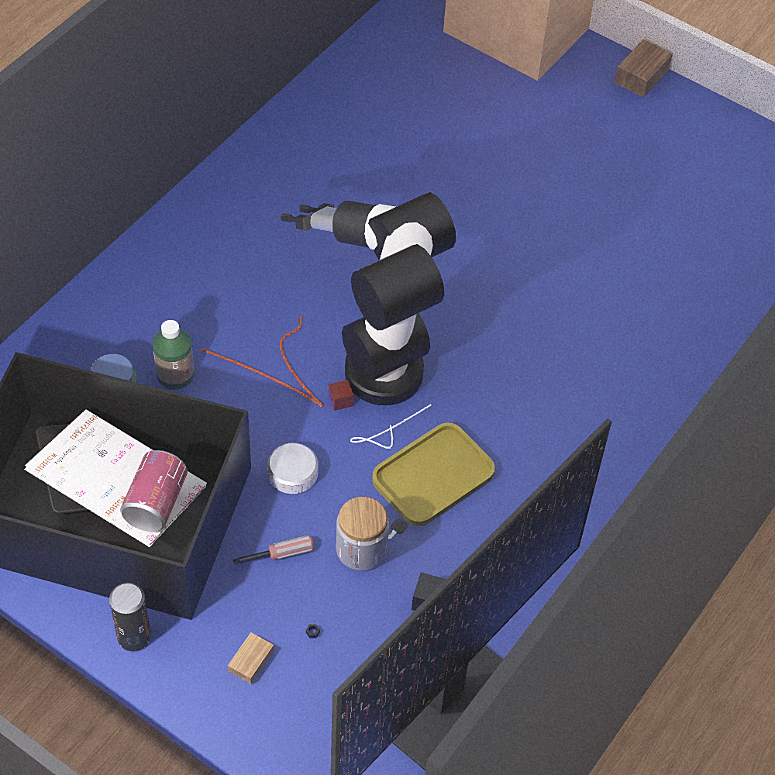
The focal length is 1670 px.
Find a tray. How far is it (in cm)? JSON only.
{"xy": [432, 473], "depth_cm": 281.8}
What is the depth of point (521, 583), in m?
2.433
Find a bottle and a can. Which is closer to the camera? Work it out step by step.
Bottle: pixel (173, 356), depth ~ 282.6 cm
Can: pixel (130, 616), depth ~ 251.2 cm
Comparison: 251.2 < 282.6
Closer: can
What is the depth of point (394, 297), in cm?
265.0
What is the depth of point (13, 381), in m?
2.736
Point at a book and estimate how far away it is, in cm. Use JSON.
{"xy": [102, 471], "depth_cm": 266.0}
